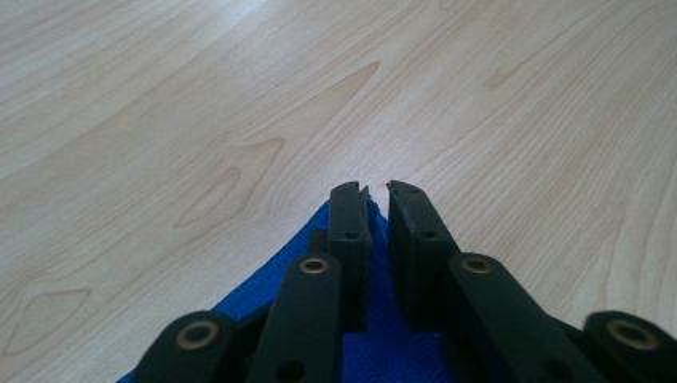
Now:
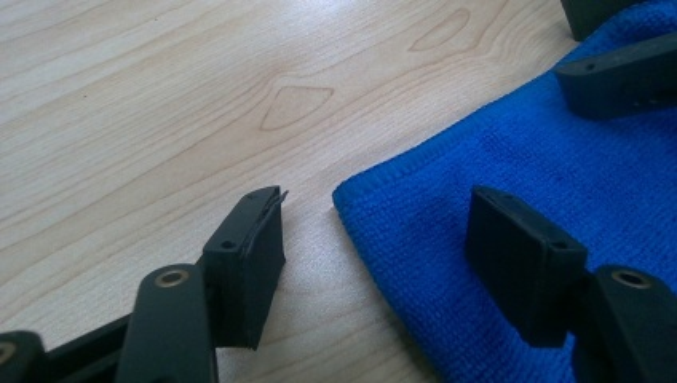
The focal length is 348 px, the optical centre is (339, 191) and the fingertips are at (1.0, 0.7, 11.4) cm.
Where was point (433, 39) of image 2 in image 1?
[200, 208]
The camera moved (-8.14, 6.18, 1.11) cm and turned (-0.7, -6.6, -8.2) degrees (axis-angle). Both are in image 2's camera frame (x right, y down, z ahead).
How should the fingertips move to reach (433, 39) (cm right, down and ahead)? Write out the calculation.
Match in image 1: (200, 208)
Lens distortion: small
With the camera's turn undone = (200, 208) rotated by (0.7, 6.6, 8.2) degrees = (244, 187)
Parallax in x = 244 - 433 = -189 px
Pixels from centre = 244 - 339 = -95 px
Depth = (focal length · move right - pixels from centre · move ahead) / parallax = (348 · (-8.14) - (-95) · 1.11) / (-189) = (-2832.72 - (-105.45)) / (-189) = -2727.27 / (-189) = 14.4 cm
Right of the camera = (x - centre x) · depth / focal length = (433 - 339) · 14.4 / 348 = 3.9 cm
Down from the camera = (y - centre y) · depth / focal length = (39 - 191) · 14.4 / 348 = -6.3 cm
Offset = (right, down, depth) - fingertips = (3.9, -6.3, 14.4) - (1.0, 0.7, 11.4) = (2.9, -7.0, 3.0) cm
Is that point where the fingertips would close? no
